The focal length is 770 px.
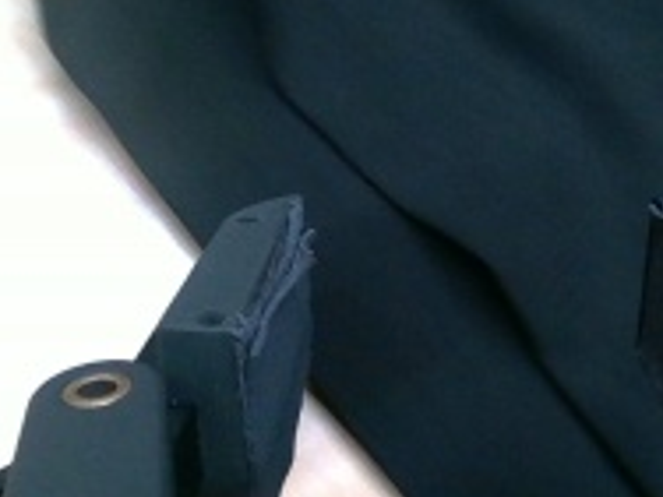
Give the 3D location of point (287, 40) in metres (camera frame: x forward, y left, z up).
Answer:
(0.152, 0.008, 0.041)

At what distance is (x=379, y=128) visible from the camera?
0.149 metres

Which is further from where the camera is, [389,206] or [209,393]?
[389,206]

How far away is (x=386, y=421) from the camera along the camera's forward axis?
5.05 inches

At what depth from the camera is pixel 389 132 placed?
148 mm

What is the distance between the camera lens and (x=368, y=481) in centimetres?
12.4

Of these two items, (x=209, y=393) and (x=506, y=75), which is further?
(x=506, y=75)

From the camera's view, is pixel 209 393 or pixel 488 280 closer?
pixel 209 393

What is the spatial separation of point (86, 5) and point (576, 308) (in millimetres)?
106

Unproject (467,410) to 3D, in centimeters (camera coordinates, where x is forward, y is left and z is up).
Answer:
(13.3, -2.4, -2.8)

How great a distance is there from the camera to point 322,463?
124 millimetres

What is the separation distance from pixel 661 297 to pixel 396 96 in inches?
2.89

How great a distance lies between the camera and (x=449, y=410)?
0.132m

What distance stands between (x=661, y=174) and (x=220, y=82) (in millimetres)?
97

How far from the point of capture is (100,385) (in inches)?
2.86

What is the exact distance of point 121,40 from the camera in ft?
0.471

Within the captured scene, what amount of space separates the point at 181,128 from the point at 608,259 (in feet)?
0.280

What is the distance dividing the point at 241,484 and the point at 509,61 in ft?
0.396

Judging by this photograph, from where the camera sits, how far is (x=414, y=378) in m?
0.130

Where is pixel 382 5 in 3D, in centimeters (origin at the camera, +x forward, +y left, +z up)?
(16.3, -1.1, 5.2)

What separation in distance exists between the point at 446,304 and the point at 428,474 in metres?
0.029
